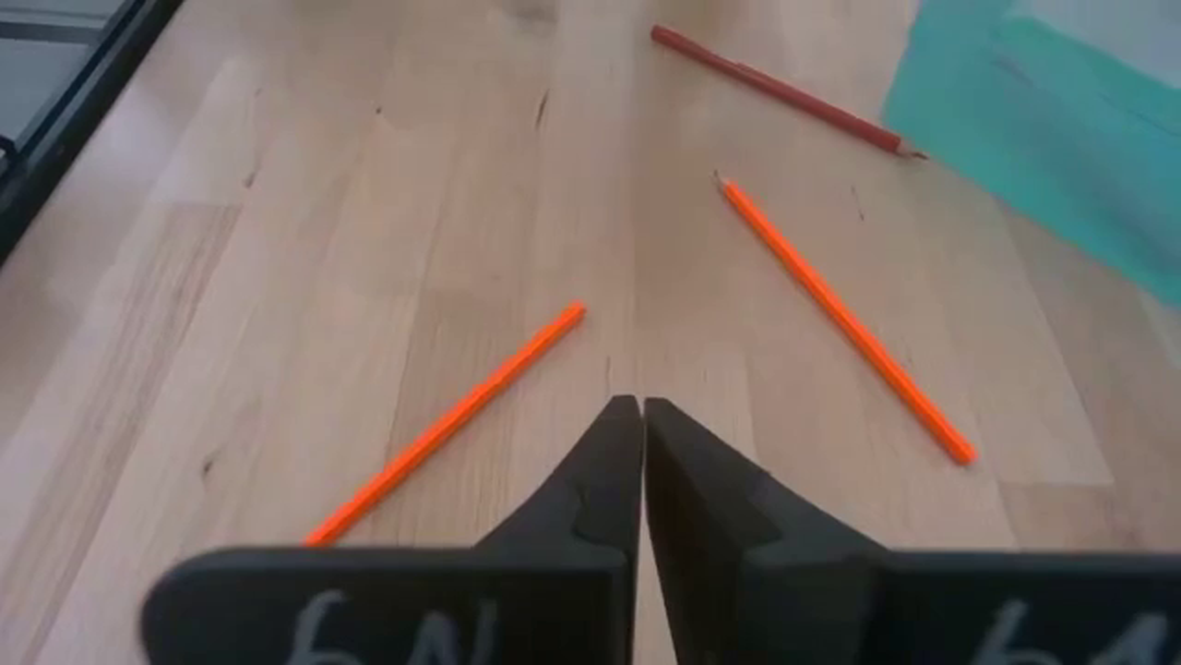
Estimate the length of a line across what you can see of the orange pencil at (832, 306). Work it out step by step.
Actual size ~ 17.5 cm
Opposite edges: (714, 173), (970, 461)
Size in pixels = sqrt((970 - 714)**2 + (461 - 173)**2) = 385 px
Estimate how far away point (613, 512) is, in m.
0.065
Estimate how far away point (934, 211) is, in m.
0.303
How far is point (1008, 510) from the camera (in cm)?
22.2
